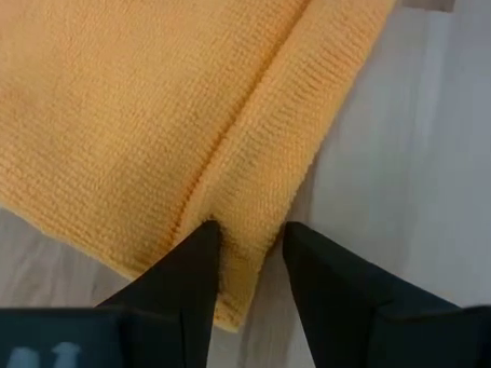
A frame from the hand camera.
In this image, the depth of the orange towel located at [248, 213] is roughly 10.2 cm.
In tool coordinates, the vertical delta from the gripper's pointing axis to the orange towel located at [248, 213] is 1.1 cm up.
